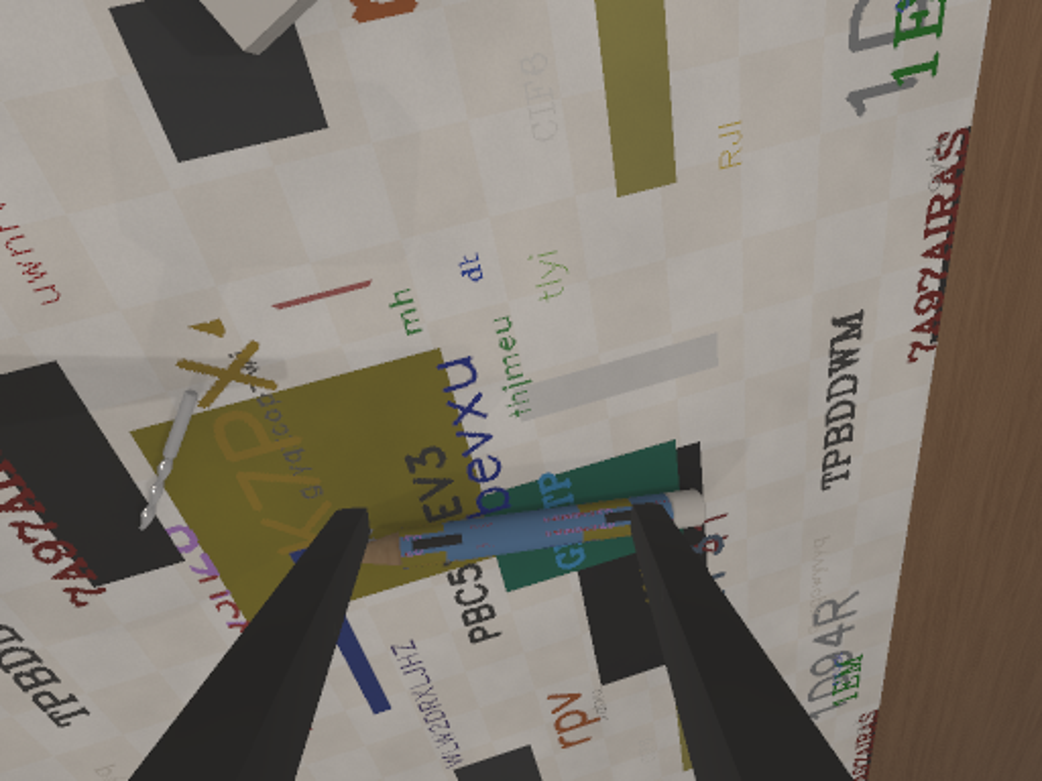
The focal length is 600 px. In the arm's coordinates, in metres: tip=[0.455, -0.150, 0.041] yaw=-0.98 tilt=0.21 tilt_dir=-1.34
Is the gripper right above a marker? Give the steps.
Marker: at (526, 529)
Going straight down, the gripper lands at: (449, 338)
Gap right in the picture ≈ 0.021 m
Gap up in the picture ≈ -0.072 m
Picture right, in the arm's axes = (cos(yaw), sin(yaw)) = (cos(-0.98), sin(-0.98)) = (0.557, -0.830)
Picture up, in the arm's axes = (-sin(yaw), cos(yaw)) = (0.830, 0.557)
Move = gap right * picture right + gap up * picture up = 0.021 * (0.557, -0.830) + (-0.072) * (0.830, 0.557) = (-0.048, -0.058) m
Target = tip + move = (0.455, -0.150) + (-0.048, -0.058) = (0.407, -0.208) m
Length of the move = sqrt((-0.048)^2 + (-0.058)^2) = 0.075 m
Lined up (within 0.02 m)? 0.075 >= 0.02, so no
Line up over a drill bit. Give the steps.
Drill bit: at (169, 454)
Going straight down, the gripper lands at: (449, 338)
Gap right in the picture ≈ -0.090 m
Gap up in the picture ≈ -0.028 m
Picture right, in the arm's axes = (cos(yaw), sin(yaw)) = (cos(-0.98), sin(-0.98)) = (0.557, -0.830)
Picture up, in the arm's axes = (-sin(yaw), cos(yaw)) = (0.830, 0.557)
Move = gap right * picture right + gap up * picture up = -0.090 * (0.557, -0.830) + (-0.028) * (0.830, 0.557) = (-0.073, 0.059) m
Target = tip + move = (0.455, -0.150) + (-0.073, 0.059) = (0.382, -0.091) m
Length of the move = sqrt((-0.073)^2 + 0.059^2) = 0.094 m
Lined up before moving (within 0.02 m)? 0.094 >= 0.02, so no
